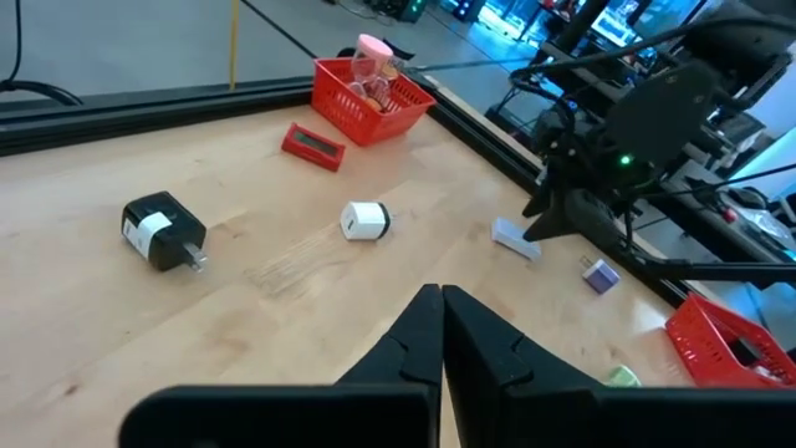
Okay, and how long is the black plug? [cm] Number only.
5.7
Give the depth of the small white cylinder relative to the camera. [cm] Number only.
35.2
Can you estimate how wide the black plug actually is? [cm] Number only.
3.8
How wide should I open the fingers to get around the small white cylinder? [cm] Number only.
4.5
